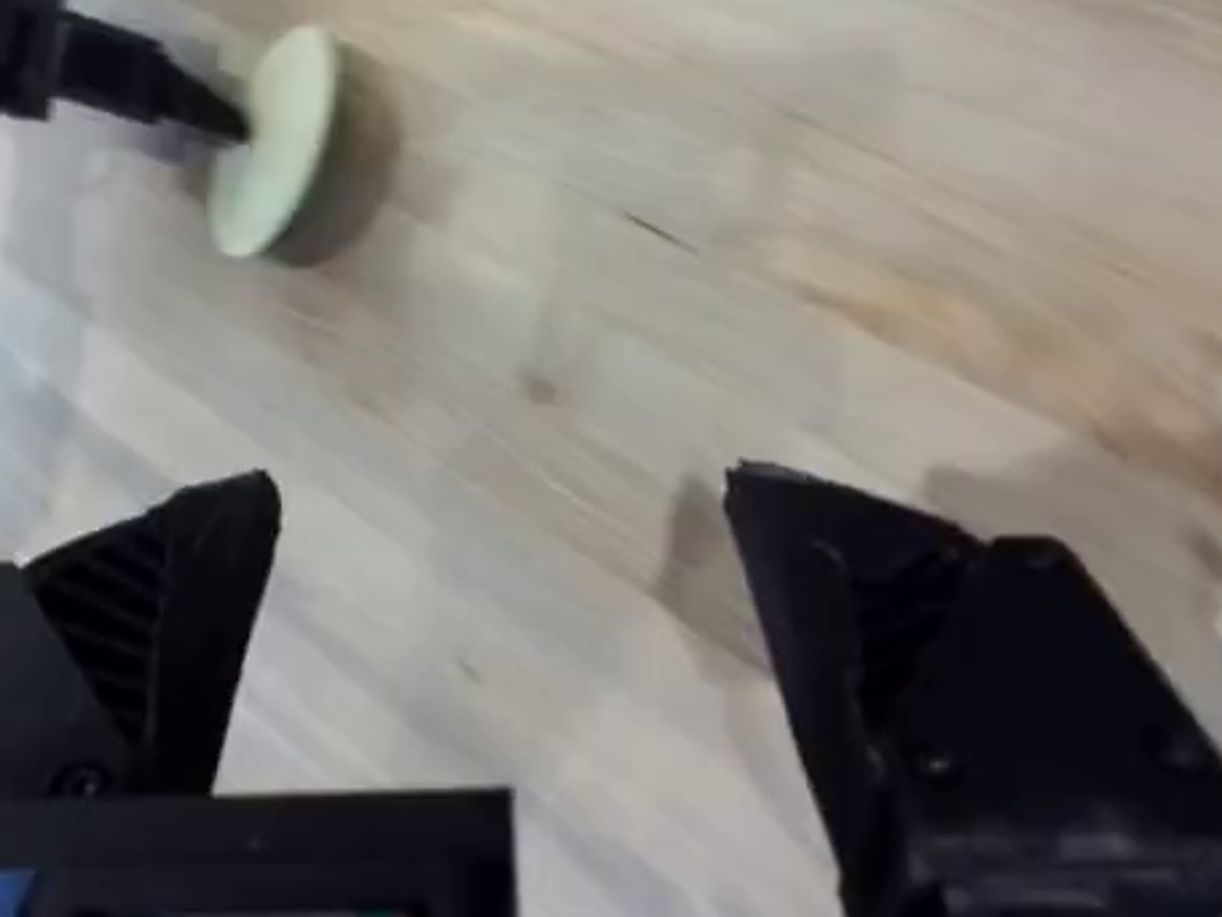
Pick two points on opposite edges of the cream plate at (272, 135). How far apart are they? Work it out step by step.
Real size ≈ 11.7 cm
Opposite edges: (228, 256), (326, 30)
Size in pixels = √((326 - 228)² + (256 - 30)²) = 246 px
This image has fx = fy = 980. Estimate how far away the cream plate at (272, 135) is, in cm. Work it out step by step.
Depth = focal length · real size / size in pixels = 980 · 11.7 / 246 = 46.6 cm
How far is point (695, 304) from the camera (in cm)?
40.8
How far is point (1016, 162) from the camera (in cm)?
36.1
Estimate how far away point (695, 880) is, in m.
0.396
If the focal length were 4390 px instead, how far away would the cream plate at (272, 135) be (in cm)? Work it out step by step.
Depth = focal length · real size / size in pixels = 4390 · 11.7 / 246 = 208.8 cm
